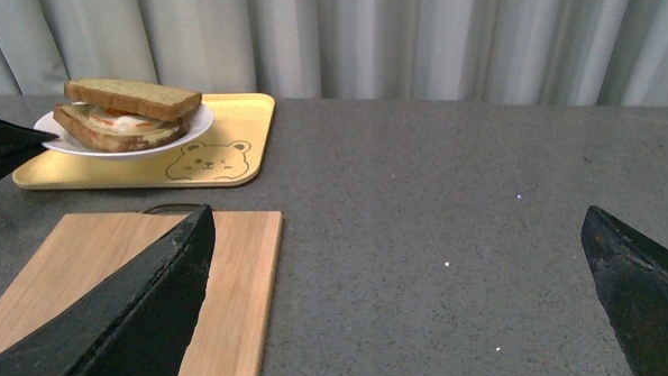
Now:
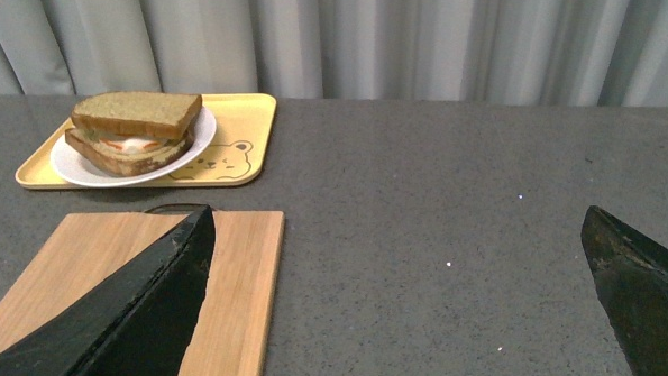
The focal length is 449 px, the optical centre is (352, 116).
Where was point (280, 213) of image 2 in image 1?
[278, 213]
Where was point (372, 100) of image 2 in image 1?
[370, 100]
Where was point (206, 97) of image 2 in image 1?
[204, 96]
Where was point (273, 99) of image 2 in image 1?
[271, 99]
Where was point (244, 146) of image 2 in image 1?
[242, 146]
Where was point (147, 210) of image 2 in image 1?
[145, 210]
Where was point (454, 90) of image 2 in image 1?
[452, 89]
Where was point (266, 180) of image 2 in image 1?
[264, 180]
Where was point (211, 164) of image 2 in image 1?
[209, 164]
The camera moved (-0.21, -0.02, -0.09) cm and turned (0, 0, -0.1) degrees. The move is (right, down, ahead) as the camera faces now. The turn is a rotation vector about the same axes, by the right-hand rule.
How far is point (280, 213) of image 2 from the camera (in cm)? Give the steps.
In image 1: (278, 213)
Lens distortion: small
Without the rotation = (278, 213) rotated by (0, 0, 0.1) degrees = (278, 213)
Parallax in x = 278 - 280 = -2 px, too small to triangulate
Estimated depth ≈ 49.0 cm
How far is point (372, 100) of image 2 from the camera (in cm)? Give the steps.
In image 1: (370, 100)
Lens distortion: small
Without the rotation = (370, 100) rotated by (0, 0, 0.1) degrees = (370, 100)
Parallax in x = 370 - 372 = -2 px, too small to triangulate
Estimated depth ≈ 76.3 cm
